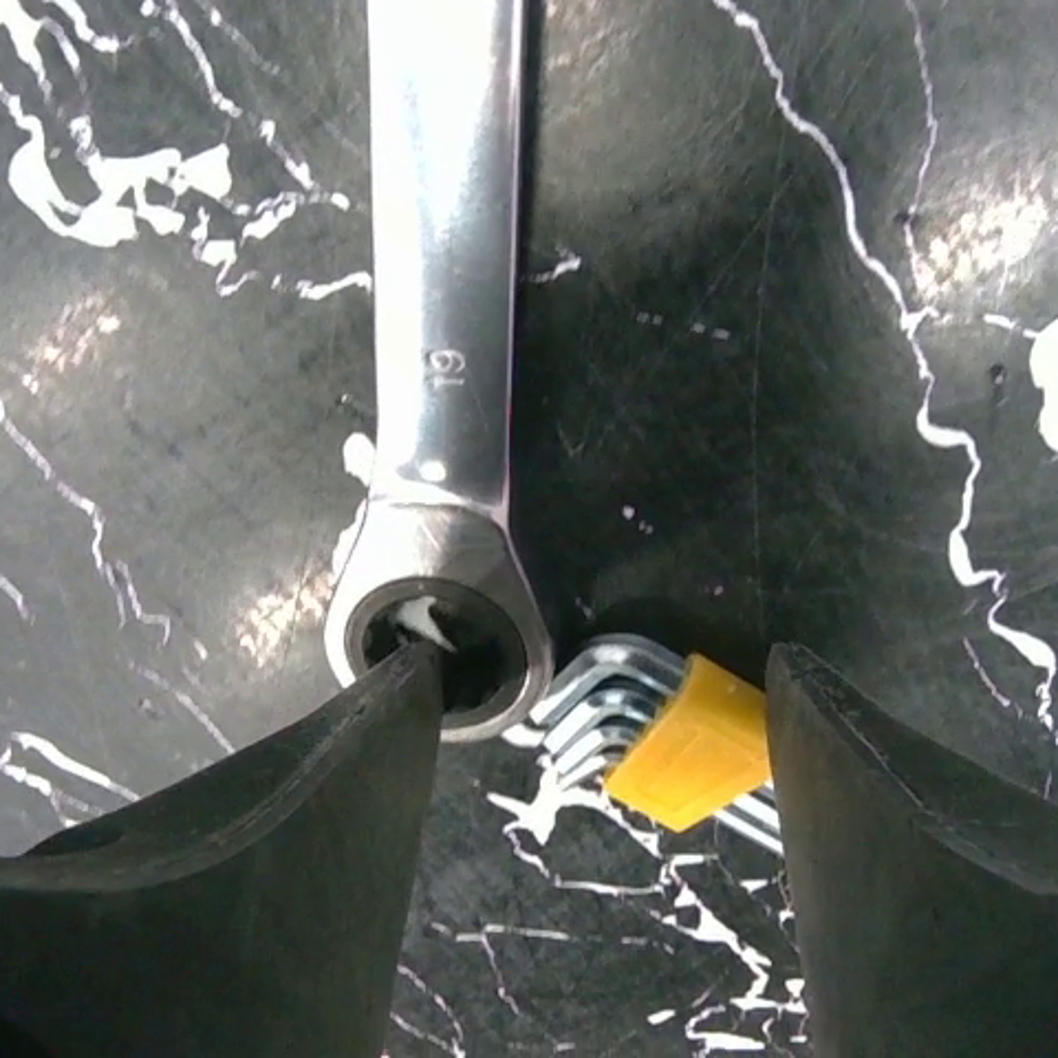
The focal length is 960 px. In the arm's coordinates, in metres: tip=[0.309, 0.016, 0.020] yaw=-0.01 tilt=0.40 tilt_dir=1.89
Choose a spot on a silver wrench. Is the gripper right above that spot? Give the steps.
Silver wrench: at (448, 287)
Spot straight below the gripper: (604, 640)
Gap right in the image ≈ -0.022 m
Gap up in the image ≈ 0.057 m
Image right, in the arm's axes = (cos(yaw), sin(yaw)) = (cos(-0.01), sin(-0.01)) = (1.000, -0.010)
Image up, in the arm's axes = (-sin(yaw), cos(yaw)) = (0.010, 1.000)
Move = gap right × image right + gap up × image up = -0.022 × (1.000, -0.010) + 0.057 × (0.010, 1.000) = (-0.021, 0.057) m
New position = tip + move = (0.309, 0.016) + (-0.021, 0.057) = (0.288, 0.073) m
Length of the move = √((-0.021)² + 0.057²) = 0.061 m
Lined up (within 0.02 m)? 0.061 ≥ 0.02, so no
